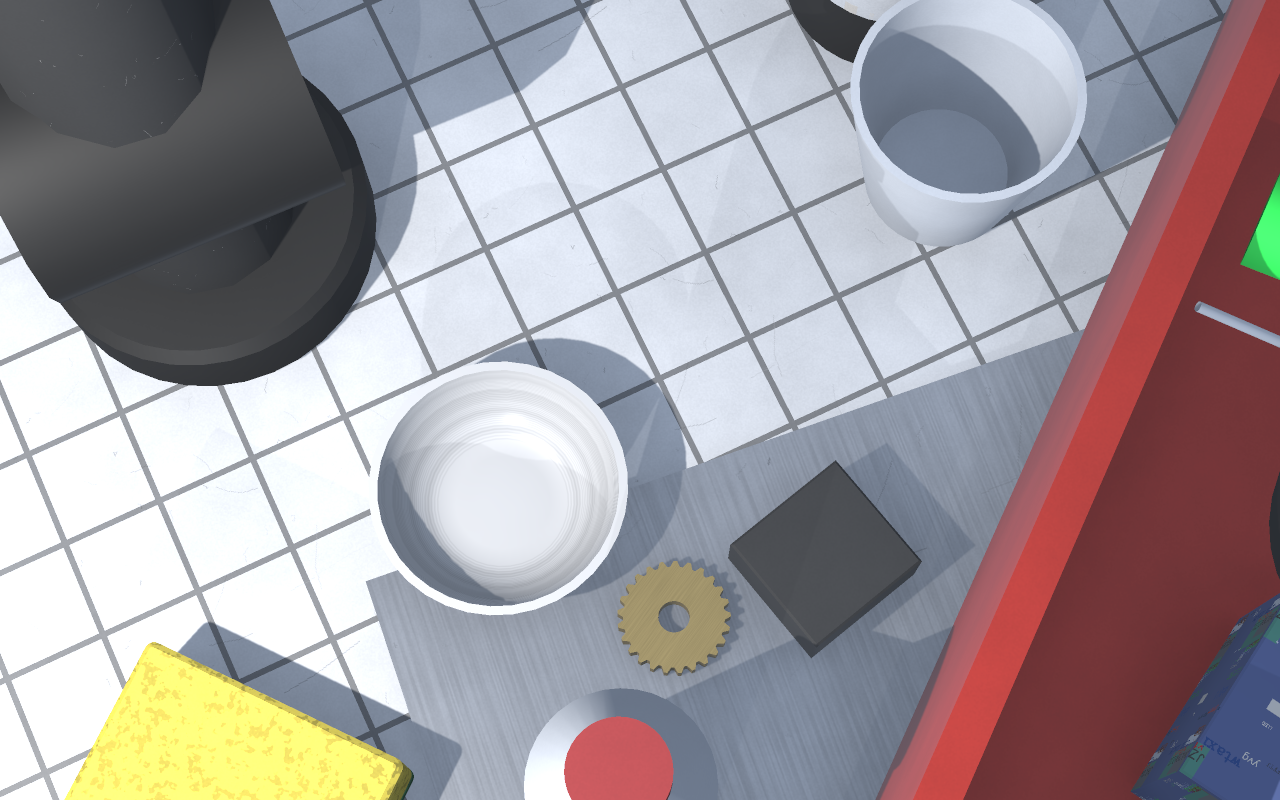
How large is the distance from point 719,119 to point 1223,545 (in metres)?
0.234

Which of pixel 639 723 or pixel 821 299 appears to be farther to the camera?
pixel 821 299

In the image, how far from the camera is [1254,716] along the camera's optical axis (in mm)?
680

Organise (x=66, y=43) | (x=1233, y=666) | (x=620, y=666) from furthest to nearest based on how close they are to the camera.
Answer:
(x=620, y=666), (x=1233, y=666), (x=66, y=43)

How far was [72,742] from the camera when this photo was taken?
29.78 inches

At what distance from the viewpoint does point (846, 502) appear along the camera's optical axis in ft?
2.451

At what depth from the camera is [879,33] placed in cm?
73.8

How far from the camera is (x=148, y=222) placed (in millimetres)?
666

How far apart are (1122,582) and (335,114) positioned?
1.038 ft

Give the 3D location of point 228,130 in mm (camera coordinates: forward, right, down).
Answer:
(657, -121, -79)

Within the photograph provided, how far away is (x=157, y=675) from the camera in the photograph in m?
0.725

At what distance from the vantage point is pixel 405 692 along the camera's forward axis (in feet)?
2.486

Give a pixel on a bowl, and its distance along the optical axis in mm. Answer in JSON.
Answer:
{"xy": [498, 488], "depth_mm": 772}

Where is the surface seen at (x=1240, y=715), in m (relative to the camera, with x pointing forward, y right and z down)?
(0.680, 0.183, 0.096)

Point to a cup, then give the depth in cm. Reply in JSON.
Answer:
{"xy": [962, 113], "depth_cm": 80.8}

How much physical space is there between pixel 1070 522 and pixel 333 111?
1.035ft

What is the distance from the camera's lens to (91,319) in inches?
29.86

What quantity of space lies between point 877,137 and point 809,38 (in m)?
0.050

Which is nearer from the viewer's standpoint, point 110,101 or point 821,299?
point 110,101
